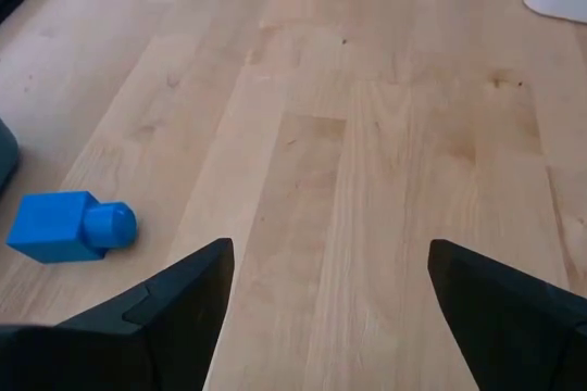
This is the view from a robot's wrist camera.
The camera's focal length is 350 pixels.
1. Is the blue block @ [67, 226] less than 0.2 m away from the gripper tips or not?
yes
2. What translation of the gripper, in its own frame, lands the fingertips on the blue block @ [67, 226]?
left by 0.137 m; down by 0.024 m; forward by 0.078 m
